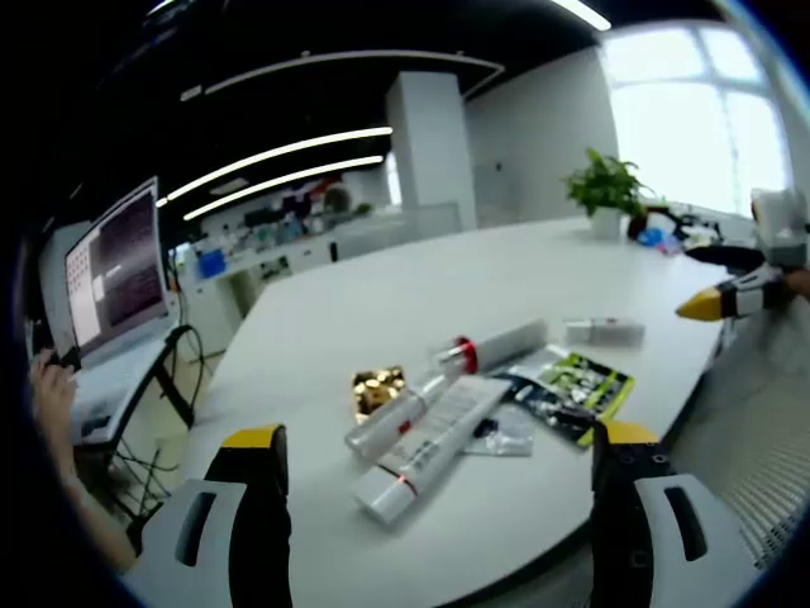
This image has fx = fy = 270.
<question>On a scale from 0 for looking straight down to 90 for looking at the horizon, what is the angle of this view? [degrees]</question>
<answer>68</answer>
